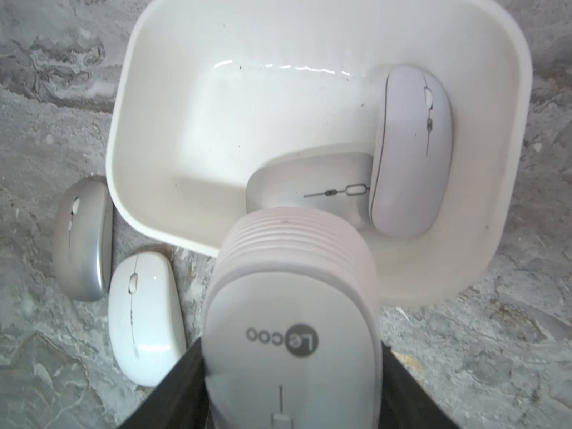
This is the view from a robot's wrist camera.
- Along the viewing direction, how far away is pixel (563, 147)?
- Maybe 17.0 centimeters.
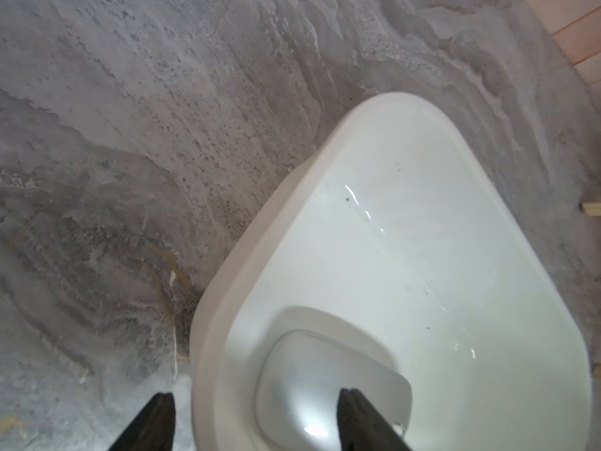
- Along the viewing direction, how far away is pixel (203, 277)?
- Maybe 13.6 centimeters.
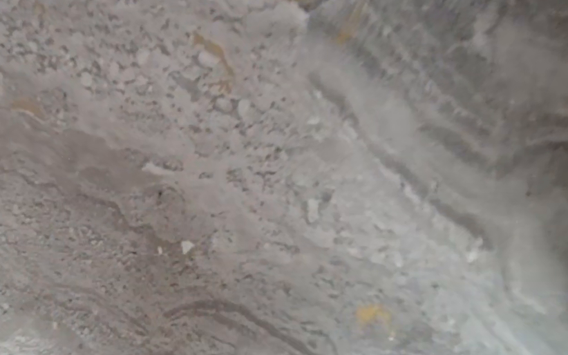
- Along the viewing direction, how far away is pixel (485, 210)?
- Maybe 13.0 centimeters.
